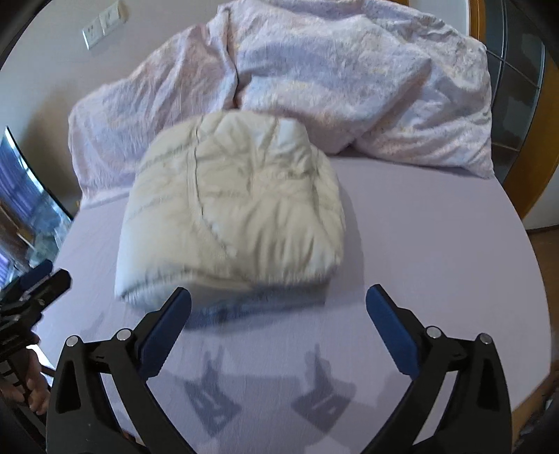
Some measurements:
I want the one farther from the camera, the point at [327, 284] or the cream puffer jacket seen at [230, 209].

the point at [327, 284]

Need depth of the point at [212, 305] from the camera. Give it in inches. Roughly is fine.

10 in

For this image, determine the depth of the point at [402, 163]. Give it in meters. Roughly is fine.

0.39 m

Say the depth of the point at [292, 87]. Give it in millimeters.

335 mm

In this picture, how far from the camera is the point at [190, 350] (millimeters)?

240 mm

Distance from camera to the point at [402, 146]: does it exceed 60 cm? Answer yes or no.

no

